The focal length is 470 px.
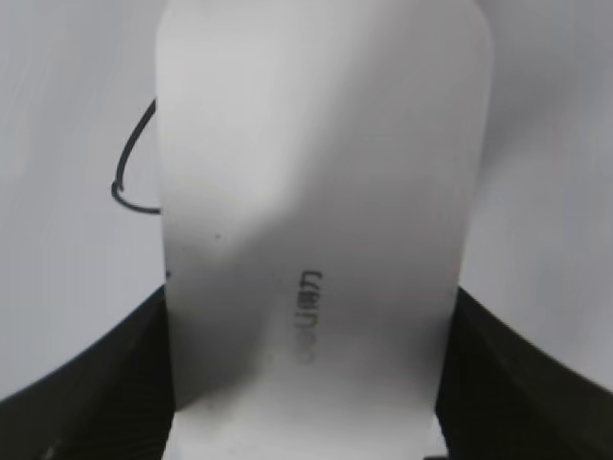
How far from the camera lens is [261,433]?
0.102 meters

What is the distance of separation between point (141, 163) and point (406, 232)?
0.134 meters

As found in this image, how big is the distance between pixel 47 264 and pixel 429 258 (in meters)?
0.178

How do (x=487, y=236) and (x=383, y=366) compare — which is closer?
(x=383, y=366)

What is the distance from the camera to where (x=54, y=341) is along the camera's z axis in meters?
0.212

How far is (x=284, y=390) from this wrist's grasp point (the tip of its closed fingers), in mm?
25

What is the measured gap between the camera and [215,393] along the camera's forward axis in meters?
0.100

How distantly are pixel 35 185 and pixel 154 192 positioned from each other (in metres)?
0.052

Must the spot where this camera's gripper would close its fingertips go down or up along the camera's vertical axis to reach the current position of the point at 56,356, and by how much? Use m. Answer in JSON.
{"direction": "down", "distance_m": 0.040}

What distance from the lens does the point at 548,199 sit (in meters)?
0.185

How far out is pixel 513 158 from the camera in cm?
18.4

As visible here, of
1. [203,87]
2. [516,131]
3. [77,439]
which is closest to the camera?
[77,439]

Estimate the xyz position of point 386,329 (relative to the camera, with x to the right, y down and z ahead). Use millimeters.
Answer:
(16, 24, 97)

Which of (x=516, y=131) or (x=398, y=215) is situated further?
(x=516, y=131)

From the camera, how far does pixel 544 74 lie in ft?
0.589

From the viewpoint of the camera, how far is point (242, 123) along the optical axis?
8.6 centimetres

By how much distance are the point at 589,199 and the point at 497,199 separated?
0.115 ft

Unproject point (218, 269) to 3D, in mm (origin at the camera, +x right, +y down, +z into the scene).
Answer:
(-18, 11, 93)

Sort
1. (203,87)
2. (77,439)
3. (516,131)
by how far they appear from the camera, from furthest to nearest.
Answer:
(516,131)
(203,87)
(77,439)

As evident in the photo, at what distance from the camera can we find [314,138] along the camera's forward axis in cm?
8.6

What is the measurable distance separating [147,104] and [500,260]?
0.154 m

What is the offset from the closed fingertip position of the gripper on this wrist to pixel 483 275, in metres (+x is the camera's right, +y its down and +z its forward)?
(0.071, 0.000, 0.068)

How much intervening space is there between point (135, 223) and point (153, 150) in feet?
0.103

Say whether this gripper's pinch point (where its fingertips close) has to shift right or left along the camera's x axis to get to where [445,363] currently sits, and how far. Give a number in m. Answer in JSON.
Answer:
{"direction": "right", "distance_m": 0.030}

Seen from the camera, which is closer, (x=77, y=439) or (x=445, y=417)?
(x=77, y=439)

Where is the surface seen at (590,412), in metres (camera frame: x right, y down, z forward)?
(0.039, 0.027, 0.065)

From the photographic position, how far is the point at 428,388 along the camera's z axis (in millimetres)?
102
